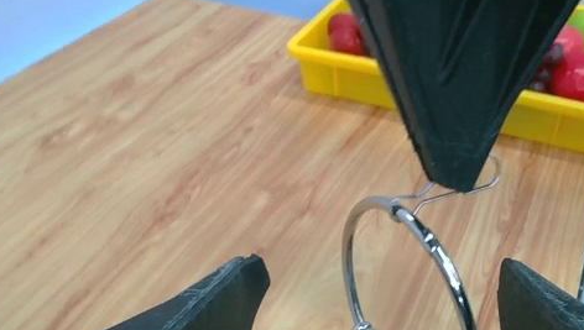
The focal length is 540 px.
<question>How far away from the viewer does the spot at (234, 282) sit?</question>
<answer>13.0 centimeters</answer>
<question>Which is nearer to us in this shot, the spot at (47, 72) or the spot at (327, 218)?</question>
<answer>The spot at (327, 218)</answer>
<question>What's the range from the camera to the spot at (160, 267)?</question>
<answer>46.6 centimeters</answer>
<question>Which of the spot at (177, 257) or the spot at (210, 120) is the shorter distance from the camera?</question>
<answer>The spot at (177, 257)</answer>
